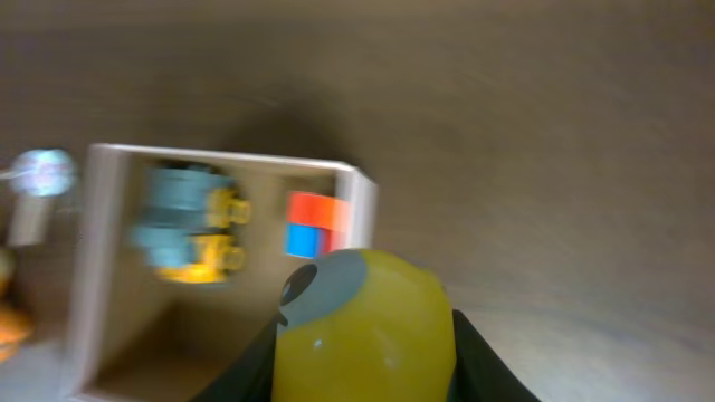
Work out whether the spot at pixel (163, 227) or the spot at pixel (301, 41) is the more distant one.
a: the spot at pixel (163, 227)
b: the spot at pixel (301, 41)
b
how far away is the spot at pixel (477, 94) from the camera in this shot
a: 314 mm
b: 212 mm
a
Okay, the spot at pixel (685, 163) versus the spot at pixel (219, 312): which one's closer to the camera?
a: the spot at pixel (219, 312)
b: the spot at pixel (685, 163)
b
